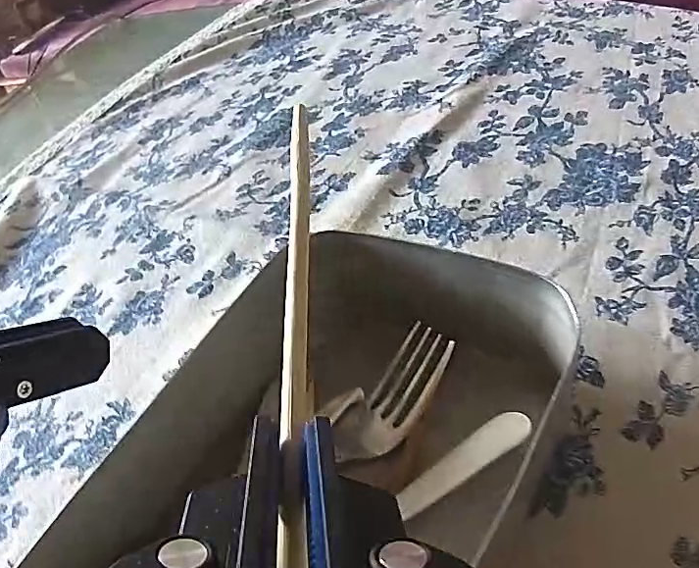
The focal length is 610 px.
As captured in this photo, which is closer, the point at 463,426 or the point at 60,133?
the point at 463,426

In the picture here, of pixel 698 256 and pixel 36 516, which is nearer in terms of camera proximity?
pixel 36 516

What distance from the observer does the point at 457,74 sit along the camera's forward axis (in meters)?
0.434

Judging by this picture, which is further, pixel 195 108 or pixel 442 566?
pixel 195 108

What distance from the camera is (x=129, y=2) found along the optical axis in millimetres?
1384

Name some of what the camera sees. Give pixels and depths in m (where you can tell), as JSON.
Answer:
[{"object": "pale chopstick", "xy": [295, 263]}, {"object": "fork", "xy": [408, 383], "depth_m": 0.233}, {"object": "tray", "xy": [550, 312], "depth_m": 0.200}]

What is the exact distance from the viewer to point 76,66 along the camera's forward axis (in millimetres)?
711

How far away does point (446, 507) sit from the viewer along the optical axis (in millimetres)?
203

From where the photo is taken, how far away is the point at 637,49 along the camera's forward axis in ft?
1.349

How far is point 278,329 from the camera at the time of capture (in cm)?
24.8

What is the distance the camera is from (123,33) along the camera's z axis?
762mm

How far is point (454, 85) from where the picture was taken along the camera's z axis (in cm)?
42.0

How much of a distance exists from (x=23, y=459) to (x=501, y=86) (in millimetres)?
383

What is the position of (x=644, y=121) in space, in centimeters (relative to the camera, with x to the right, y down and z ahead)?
(19.0, -10.2, 34.3)

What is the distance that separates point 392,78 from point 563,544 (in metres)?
0.364

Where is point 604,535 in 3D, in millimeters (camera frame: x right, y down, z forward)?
(90, 85, 183)

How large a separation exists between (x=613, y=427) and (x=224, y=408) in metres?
0.151

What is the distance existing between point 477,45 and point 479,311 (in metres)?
0.319
